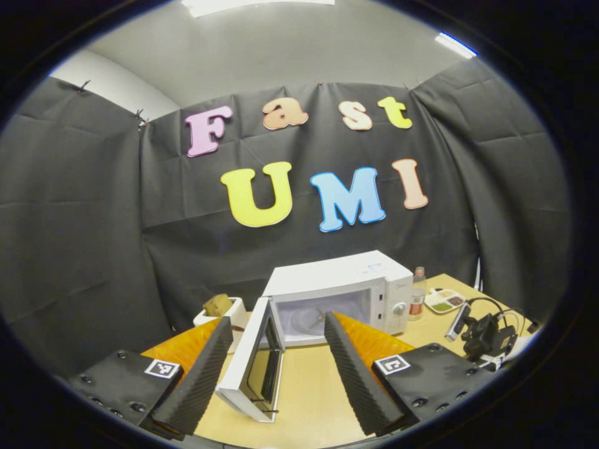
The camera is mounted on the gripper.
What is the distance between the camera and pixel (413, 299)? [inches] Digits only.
23
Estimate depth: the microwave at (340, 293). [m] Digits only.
0.52
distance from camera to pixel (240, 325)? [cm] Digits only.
64
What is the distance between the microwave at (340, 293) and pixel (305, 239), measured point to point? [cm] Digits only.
48
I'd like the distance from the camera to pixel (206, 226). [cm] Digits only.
89
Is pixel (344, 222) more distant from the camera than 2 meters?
No
